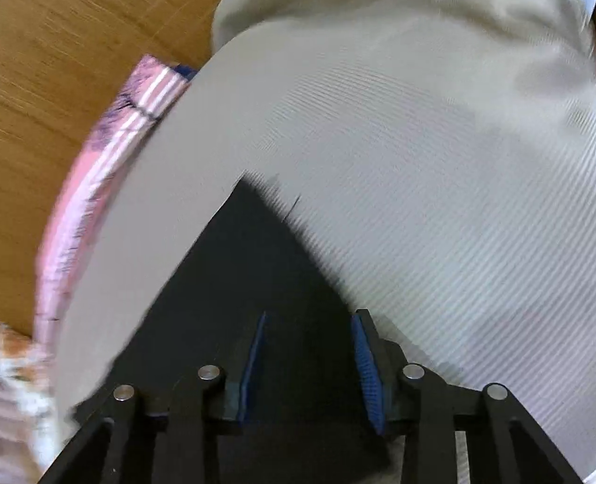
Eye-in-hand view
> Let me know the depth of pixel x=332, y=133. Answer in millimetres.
That's 174 millimetres.
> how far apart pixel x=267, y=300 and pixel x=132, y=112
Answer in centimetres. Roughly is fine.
About 43 centimetres, straight-line.
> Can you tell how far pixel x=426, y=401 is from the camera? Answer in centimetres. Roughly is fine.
It's about 6 centimetres away.
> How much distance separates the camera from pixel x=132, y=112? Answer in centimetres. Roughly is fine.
Approximately 39 centimetres.
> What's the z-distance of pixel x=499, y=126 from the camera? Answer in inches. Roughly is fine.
Pixel x=499, y=126 sits about 4 inches away.
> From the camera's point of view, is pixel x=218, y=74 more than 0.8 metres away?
No
